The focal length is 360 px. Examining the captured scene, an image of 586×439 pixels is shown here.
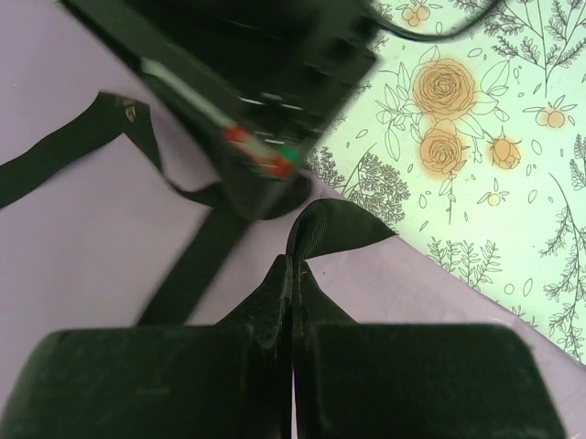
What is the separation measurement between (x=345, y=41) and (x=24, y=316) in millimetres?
220

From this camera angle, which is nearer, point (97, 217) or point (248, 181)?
point (248, 181)

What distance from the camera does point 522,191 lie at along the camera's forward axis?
0.221 meters

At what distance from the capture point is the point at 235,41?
98 mm

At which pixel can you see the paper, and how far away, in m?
[82,266], 0.207 m

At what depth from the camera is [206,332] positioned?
4.0 centimetres

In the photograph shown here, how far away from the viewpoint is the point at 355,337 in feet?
0.128

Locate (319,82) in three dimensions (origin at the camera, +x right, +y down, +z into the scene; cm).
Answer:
(0.9, -4.1, 10.7)

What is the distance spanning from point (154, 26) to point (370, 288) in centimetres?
17.6

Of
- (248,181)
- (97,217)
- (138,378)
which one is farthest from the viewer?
(97,217)

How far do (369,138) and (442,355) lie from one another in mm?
210

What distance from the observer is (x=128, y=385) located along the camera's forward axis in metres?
0.030

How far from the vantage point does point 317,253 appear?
0.703ft

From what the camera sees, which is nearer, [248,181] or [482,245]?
[248,181]

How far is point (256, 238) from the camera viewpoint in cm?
22.4

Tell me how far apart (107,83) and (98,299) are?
0.130 metres

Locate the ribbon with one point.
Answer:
(334, 229)

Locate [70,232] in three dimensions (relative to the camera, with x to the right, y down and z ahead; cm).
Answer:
(-12.7, 0.7, 20.6)

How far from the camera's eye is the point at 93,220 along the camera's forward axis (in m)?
0.208
